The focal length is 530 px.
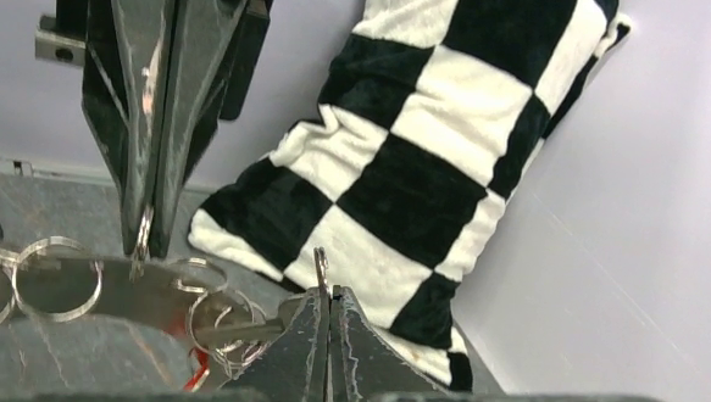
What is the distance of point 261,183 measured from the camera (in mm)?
728

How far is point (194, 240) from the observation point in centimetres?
66.0

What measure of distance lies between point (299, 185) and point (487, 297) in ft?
1.317

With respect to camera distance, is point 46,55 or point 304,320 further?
point 46,55

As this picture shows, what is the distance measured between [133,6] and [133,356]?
43.4 cm

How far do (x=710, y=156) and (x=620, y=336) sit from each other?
268 millimetres

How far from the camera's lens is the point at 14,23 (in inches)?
22.45

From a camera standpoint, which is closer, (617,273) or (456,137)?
(456,137)

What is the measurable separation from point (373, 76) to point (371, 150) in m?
0.101

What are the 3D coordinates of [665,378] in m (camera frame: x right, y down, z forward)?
(0.415, 0.238, 0.703)

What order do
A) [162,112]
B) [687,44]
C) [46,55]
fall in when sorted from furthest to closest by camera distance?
1. [687,44]
2. [46,55]
3. [162,112]

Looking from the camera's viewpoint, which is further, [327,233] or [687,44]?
[687,44]

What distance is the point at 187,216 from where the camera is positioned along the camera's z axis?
70.4 centimetres

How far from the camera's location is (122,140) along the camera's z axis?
175 mm

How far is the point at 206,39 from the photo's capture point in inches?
6.32

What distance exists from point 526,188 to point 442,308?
0.869 feet

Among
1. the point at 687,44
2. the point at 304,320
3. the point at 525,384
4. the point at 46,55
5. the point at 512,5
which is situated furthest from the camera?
the point at 525,384

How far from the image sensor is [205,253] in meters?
0.667

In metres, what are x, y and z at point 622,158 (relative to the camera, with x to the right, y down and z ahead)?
(0.384, -0.060, 0.777)

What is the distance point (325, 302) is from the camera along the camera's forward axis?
0.126 metres

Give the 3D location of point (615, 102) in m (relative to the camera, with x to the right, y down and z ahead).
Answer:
(0.379, -0.142, 0.794)

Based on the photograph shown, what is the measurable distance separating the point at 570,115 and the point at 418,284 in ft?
1.226

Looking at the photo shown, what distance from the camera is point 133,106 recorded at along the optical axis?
151 millimetres
